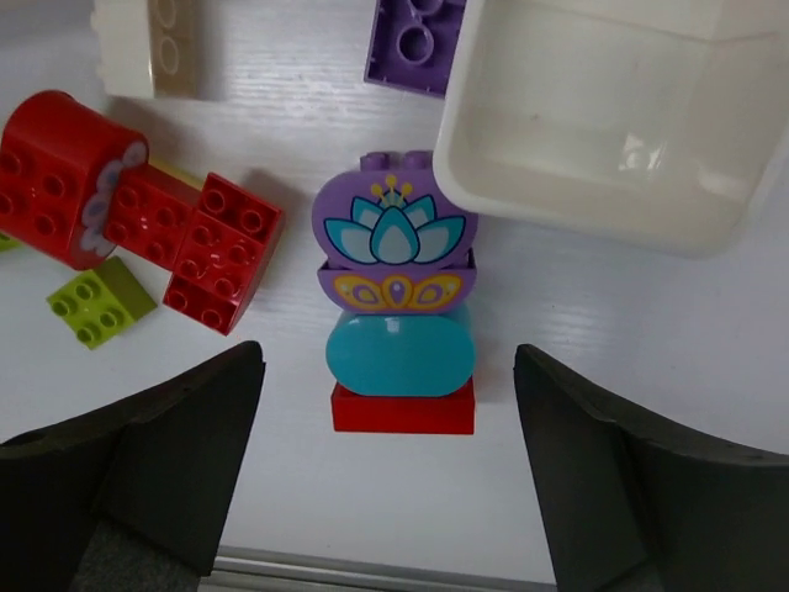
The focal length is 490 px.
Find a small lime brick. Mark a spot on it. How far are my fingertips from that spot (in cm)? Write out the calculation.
Where the fingertips would meet: pixel (386, 354), depth ≈ 14.9 cm
Small lime brick: pixel (100, 302), depth ≈ 22.1 cm
Forward = object depth - fingertip depth = 22.1 - 14.9 = 7.2 cm
Right of the fingertips ≈ -13.4 cm
Down from the fingertips ≈ -1.4 cm
Total distance = √(forward² + right² + down²) = √(7.2² + (-13.4)² + (-1.4)²) = 15.3 cm
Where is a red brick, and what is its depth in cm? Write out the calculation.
Pixel: (403, 411)
Edges: (332, 406), (474, 406)
Span in pixels = 474 - 332 = 142 px
True span ≈ 6.2 cm
Depth = focal length · true span / span in pixels = 490 · 6.2 / 142 = 21.4 cm
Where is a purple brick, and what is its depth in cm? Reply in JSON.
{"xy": [419, 42], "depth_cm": 17.0}
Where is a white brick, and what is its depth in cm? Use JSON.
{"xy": [149, 51], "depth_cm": 16.9}
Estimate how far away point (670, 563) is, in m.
0.066
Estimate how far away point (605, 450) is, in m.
0.083
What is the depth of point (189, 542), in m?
0.102
